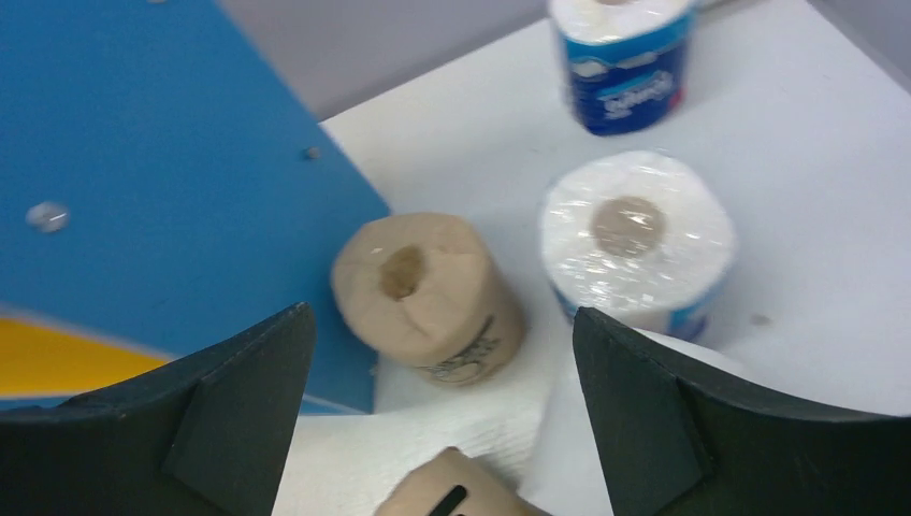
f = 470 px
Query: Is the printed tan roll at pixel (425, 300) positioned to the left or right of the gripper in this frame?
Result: left
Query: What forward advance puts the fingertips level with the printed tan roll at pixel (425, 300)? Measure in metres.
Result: roughly 0.08 metres
